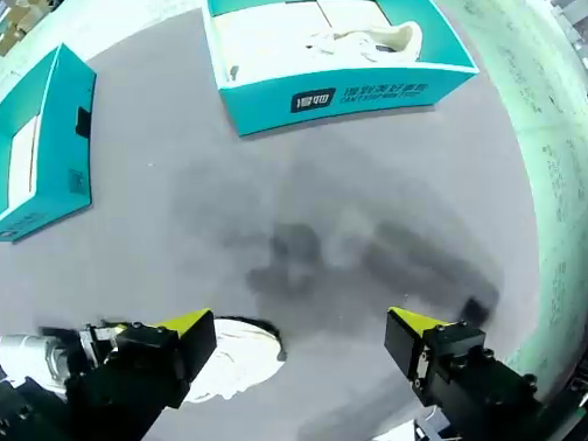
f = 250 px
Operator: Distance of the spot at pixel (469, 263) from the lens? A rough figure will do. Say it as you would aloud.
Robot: Three hundred seventy-six millimetres.
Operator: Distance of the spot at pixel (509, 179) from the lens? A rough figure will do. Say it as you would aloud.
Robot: Three hundred ninety-four millimetres.
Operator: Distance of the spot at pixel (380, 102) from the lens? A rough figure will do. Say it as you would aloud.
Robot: Three hundred thirty-seven millimetres.
